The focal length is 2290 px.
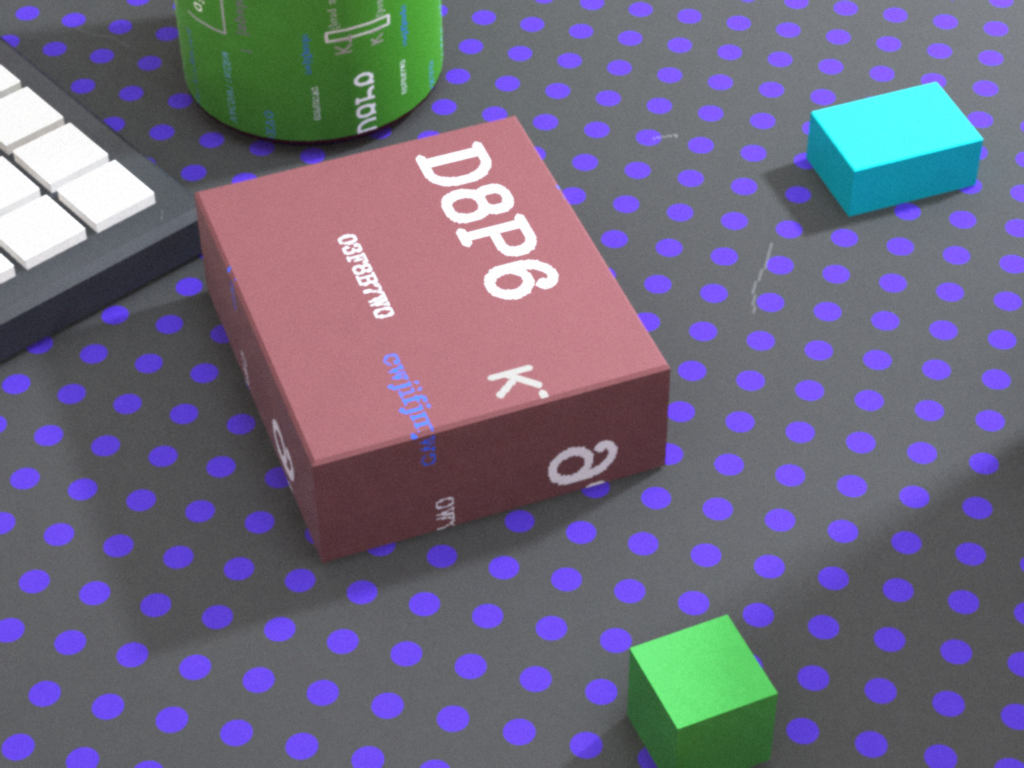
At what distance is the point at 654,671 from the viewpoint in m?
0.42

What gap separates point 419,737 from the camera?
1.442ft

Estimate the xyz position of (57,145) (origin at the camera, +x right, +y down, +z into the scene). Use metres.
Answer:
(-0.108, -0.056, 0.543)

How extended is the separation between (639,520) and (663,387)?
2.9 cm

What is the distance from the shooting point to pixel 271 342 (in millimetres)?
474

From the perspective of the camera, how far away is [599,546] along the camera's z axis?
474 mm

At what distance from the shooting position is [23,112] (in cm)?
55.2

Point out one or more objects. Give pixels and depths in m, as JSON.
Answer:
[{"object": "block", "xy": [893, 149], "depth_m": 0.542}]

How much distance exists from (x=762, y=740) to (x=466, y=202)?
0.14 metres

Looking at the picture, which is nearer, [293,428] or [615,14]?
[293,428]

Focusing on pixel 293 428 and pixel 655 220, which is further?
pixel 655 220

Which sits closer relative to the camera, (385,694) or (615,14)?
(385,694)

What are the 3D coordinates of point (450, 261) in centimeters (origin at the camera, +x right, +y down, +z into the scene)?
(-1.3, -2.6, 49.2)

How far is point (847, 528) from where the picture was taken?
0.48m

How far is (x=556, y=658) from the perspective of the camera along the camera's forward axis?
45.3cm

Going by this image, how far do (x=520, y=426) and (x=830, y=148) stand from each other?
0.13m

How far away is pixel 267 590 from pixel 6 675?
2.13 inches

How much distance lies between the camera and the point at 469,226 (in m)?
0.50
